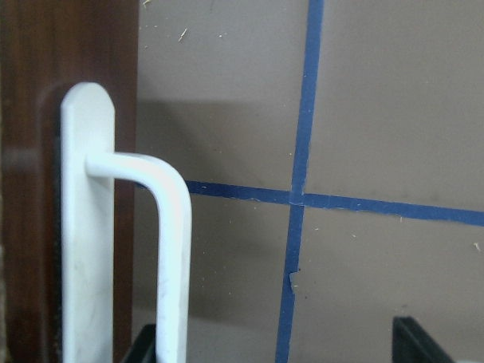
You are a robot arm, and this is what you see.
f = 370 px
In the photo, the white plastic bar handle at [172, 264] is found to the left of the gripper.
